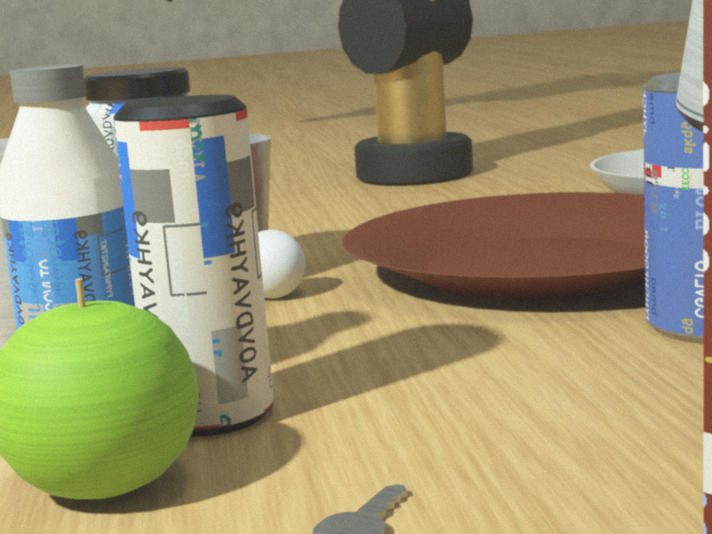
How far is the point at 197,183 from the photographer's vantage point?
445 millimetres

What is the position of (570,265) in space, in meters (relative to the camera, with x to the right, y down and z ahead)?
(0.128, -0.001, 0.689)

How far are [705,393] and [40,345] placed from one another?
8.52 inches

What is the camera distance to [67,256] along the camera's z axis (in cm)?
48.2

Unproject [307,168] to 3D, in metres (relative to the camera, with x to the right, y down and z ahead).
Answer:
(-0.049, -0.099, 1.173)

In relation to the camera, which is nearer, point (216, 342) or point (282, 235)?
point (216, 342)

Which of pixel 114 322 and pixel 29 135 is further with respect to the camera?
pixel 29 135

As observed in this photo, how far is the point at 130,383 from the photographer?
0.390 m

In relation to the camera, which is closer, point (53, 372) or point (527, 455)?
point (53, 372)

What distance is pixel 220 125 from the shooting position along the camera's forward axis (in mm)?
445

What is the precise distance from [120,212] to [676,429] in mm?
245

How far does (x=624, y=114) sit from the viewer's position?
1427 mm

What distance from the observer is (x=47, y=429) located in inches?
15.17

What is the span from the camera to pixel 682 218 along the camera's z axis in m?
0.530

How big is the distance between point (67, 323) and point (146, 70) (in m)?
0.283

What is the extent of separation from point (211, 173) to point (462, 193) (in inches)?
21.46

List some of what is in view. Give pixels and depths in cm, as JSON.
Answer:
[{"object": "plate", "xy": [513, 244], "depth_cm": 75.5}]

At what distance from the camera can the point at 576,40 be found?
3096 millimetres
